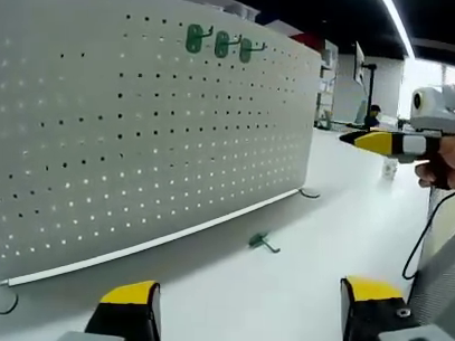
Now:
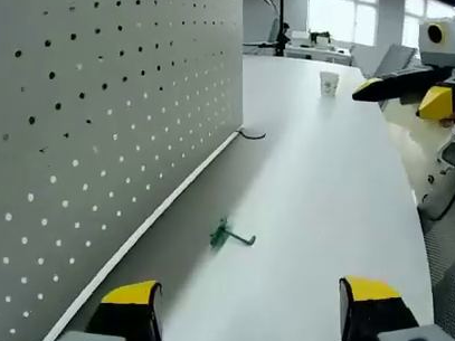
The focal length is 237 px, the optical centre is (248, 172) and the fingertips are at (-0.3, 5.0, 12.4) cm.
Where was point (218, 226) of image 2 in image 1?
[258, 236]
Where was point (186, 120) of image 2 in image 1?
[250, 168]
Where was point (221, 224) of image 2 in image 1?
[261, 235]
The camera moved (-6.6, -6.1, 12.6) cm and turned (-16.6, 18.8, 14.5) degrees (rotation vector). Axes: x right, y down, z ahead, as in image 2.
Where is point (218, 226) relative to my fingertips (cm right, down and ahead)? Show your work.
In image 1: (258, 236)
Lens distortion: small
With the camera's turn undone = (258, 236) rotated by (16.6, -18.8, -14.5) degrees = (187, 172)
Parallax in y = 172 - 226 = -54 px
Pixels from centre = 172 - 172 = 0 px
Depth = (focal length * move down - pixels from centre * move ahead) / parallax = (237 * (-6.1) - 0 * 12.6) / (-54) = (-1445.7 - 0) / (-54) = -1445.7 / (-54) = 26.8 cm
Right of the camera = (x - centre x) * depth / focal length = (218 - 248) * 26.8 / 237 = -3.4 cm
Down from the camera = (y - centre y) * depth / focal length = (226 - 172) * 26.8 / 237 = 6.1 cm
From the fingertips = (right, down, depth) - fingertips = (-3.4, 6.1, 26.8) - (-0.3, 5.0, 12.4) = (-3.1, 1.1, 14.4) cm
Would the fingertips close on that exact spot? no
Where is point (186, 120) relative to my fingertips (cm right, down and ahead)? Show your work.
In image 1: (250, 168)
Lens distortion: too large to triangulate
Depth by eye ≈ 31.2 cm
Right of the camera ≈ -8.6 cm
Down from the camera ≈ -7.2 cm
From the fingertips = (right, down, depth) - fingertips = (-8.6, -7.2, 31.2) - (-0.3, 5.0, 12.4) = (-8.3, -12.2, 18.8) cm
Would the fingertips close on that exact spot? no
